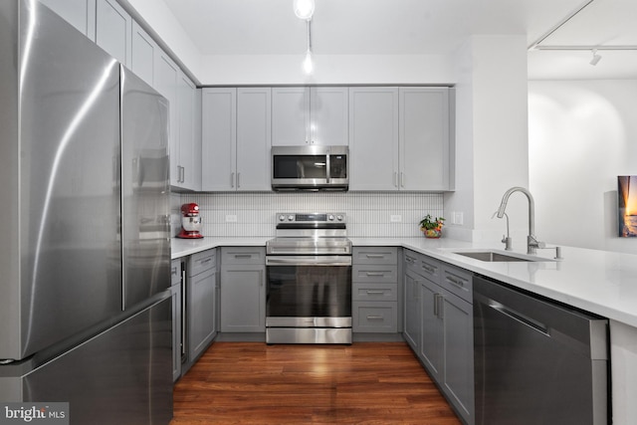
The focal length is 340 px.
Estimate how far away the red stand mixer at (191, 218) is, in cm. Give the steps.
Endpoints: (189, 202), (189, 238)
True size ~ 35.8 cm
Size in pixels = 238 - 202 = 36 px
Distance = focal length * true size / size in pixels = 340 * 35.8 / 36 = 338.1 cm
